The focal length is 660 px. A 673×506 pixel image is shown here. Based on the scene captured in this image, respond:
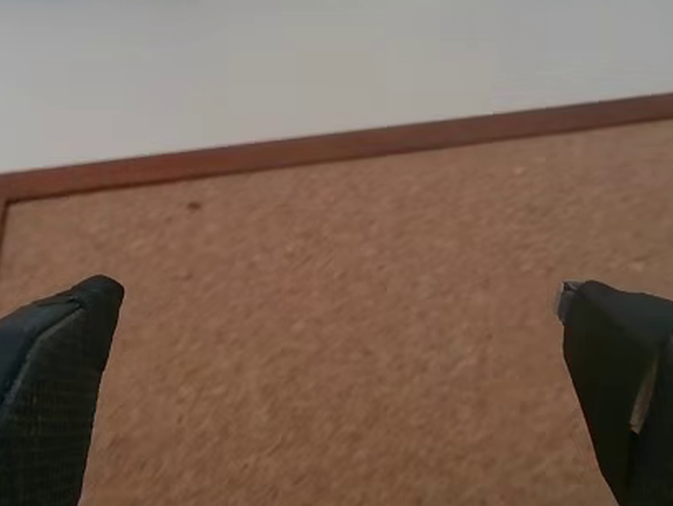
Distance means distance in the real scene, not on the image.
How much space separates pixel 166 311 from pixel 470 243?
0.327 feet

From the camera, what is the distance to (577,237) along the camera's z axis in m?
0.223

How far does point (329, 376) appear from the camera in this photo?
173 mm

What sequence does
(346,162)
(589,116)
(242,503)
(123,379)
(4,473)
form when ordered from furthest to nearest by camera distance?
(589,116)
(346,162)
(123,379)
(242,503)
(4,473)

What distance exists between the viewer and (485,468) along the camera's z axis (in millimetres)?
155

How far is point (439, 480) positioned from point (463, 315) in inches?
2.16

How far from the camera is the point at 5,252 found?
205 mm

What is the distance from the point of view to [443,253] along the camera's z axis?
0.699 ft

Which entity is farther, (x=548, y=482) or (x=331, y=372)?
(x=331, y=372)

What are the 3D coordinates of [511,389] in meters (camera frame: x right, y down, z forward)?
(0.045, 0.035, 0.173)

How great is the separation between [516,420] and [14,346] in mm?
128

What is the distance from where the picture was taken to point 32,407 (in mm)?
68

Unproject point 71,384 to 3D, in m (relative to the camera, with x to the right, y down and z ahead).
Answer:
(-0.034, 0.017, 0.080)

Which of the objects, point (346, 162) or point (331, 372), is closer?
point (331, 372)

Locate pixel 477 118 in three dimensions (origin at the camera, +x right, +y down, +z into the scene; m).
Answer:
(0.058, -0.056, 0.278)

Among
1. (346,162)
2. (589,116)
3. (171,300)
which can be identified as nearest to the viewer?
(171,300)

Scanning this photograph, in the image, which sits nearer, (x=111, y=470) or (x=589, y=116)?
(x=111, y=470)

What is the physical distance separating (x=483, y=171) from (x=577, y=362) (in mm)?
161

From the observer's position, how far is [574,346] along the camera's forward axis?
9.8 cm

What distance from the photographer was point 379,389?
0.171m

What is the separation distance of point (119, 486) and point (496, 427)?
0.091m

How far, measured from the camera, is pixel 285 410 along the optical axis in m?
0.164

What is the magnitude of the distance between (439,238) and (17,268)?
13.6cm
